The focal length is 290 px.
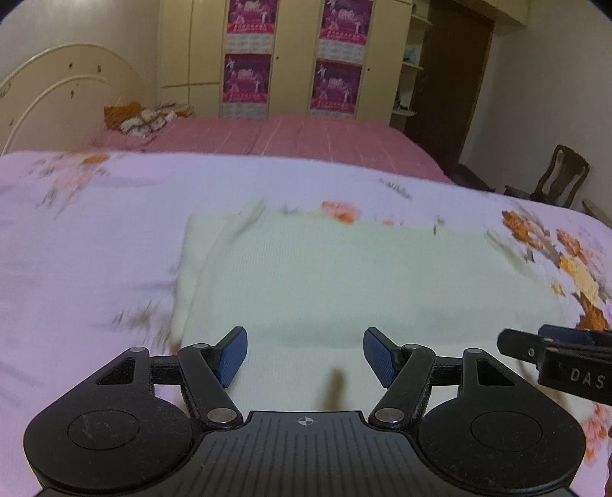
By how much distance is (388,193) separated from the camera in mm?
416

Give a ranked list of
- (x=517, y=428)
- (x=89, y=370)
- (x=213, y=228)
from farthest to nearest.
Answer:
(x=213, y=228) > (x=89, y=370) > (x=517, y=428)

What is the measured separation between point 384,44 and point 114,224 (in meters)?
2.547

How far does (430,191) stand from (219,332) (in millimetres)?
414

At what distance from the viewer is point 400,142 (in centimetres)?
161.0

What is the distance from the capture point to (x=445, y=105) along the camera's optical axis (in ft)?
8.431

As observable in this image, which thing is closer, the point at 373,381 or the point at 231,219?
the point at 373,381

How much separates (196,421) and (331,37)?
257.7 centimetres

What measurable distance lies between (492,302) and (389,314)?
127 mm

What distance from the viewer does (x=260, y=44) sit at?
5.918 ft

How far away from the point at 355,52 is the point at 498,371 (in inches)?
101.82

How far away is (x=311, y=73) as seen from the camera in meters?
2.006

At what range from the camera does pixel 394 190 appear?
426 mm

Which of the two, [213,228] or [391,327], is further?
[213,228]

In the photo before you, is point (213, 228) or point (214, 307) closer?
point (214, 307)

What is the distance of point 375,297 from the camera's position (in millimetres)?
250

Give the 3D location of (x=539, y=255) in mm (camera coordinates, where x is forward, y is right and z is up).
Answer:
(354, 382, 15)

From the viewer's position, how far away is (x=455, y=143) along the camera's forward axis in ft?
9.476

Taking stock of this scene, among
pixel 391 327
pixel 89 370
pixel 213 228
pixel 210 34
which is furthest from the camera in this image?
pixel 210 34

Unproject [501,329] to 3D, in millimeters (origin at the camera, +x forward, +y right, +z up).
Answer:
(227, 191, -64)

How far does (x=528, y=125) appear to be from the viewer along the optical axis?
191.1 cm

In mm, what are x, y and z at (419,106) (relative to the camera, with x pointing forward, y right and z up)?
(2592, 1237, 1717)

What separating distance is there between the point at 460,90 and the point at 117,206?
3.469 m
